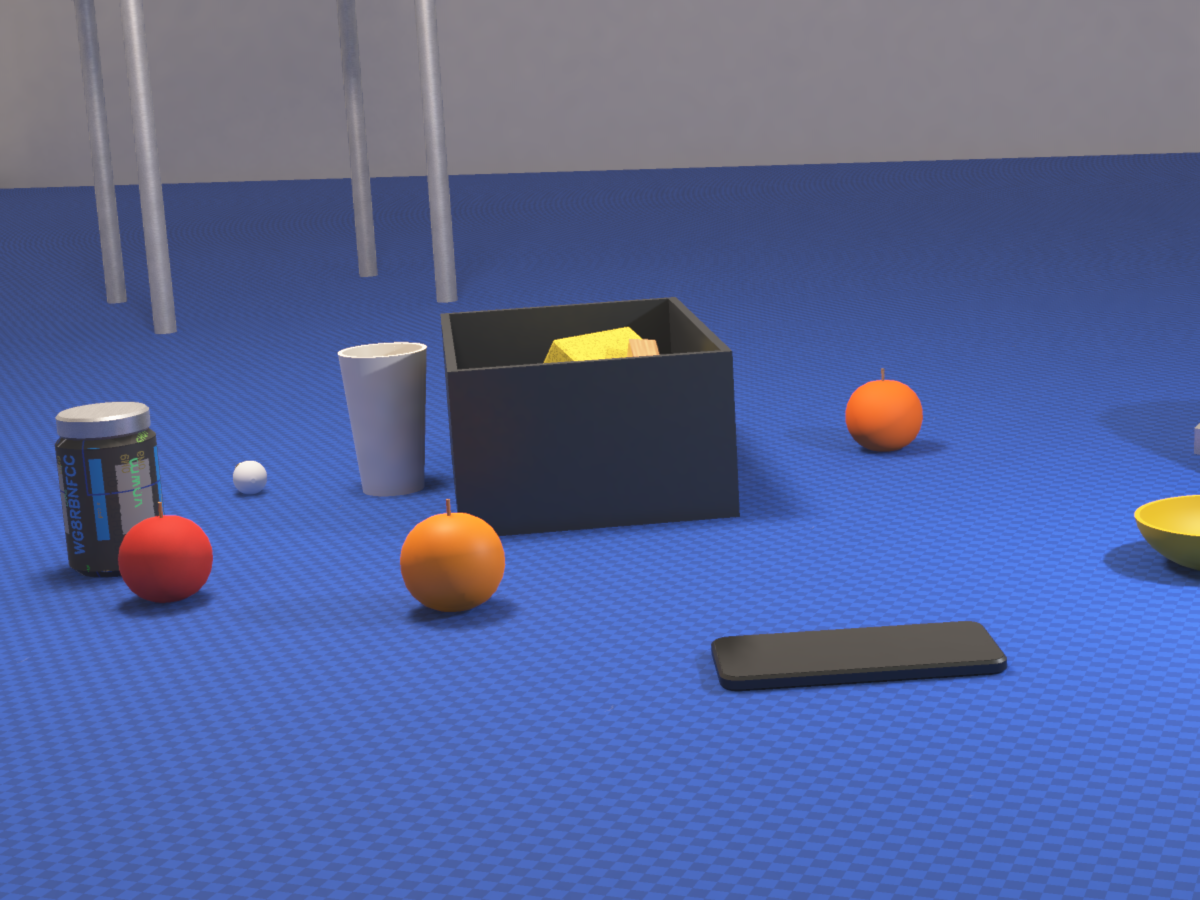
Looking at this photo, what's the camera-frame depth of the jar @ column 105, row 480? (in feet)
4.3 feet
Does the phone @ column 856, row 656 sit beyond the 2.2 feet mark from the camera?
yes
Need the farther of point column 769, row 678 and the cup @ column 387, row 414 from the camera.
the cup @ column 387, row 414
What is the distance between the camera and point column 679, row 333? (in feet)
5.3 feet
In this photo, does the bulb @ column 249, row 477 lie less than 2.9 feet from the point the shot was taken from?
no
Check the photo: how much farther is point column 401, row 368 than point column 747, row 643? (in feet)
1.4 feet
